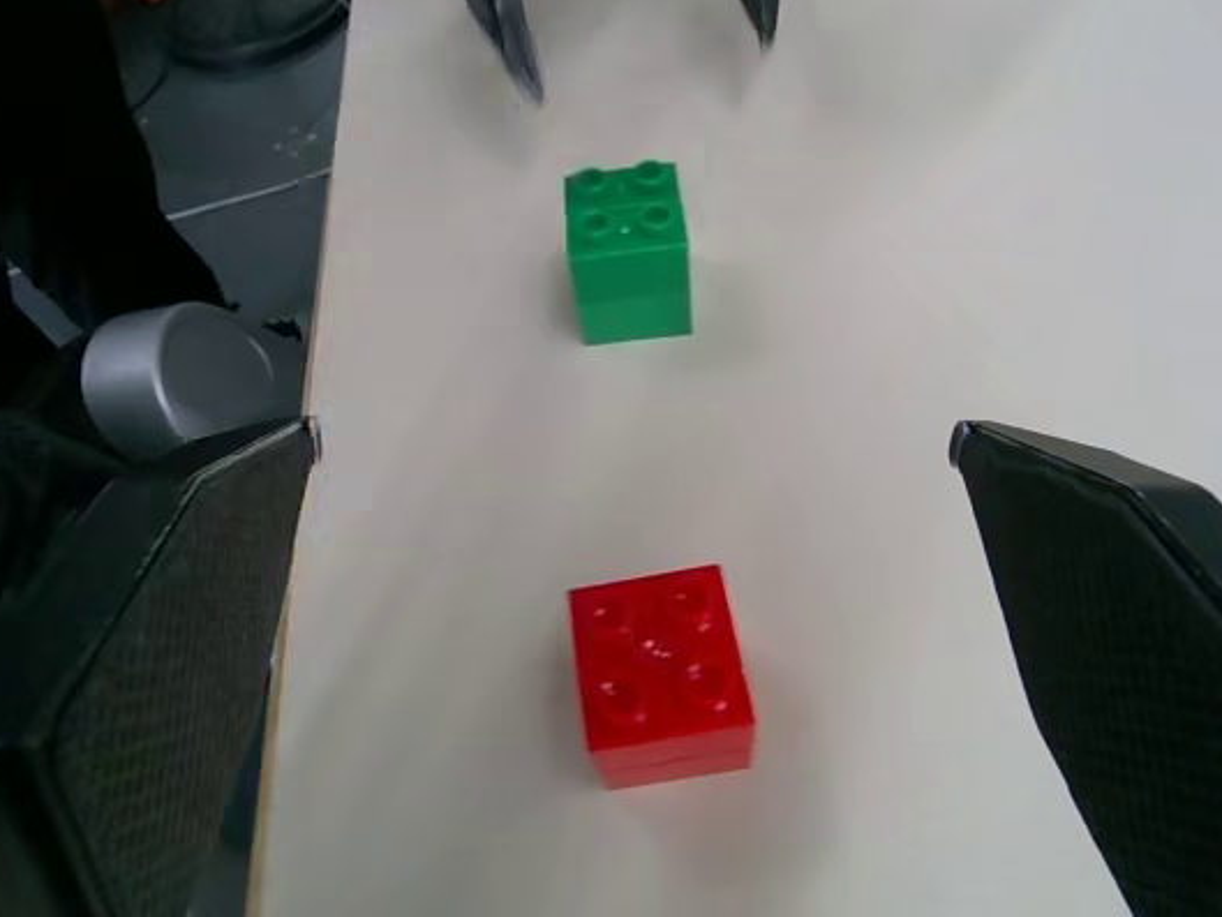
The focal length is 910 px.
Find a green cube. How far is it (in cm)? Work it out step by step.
Pixel: (627, 222)
Endpoints: (619, 172), (637, 337)
Span in the image = sqrt((637 - 619)**2 + (337 - 172)**2) = 166 px
Real span ~ 4.6 cm
Distance = focal length * real span / span in the image = 910 * 4.6 / 166 = 25.2 cm
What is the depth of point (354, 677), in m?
0.211
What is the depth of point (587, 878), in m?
0.182
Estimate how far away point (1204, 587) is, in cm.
6.4
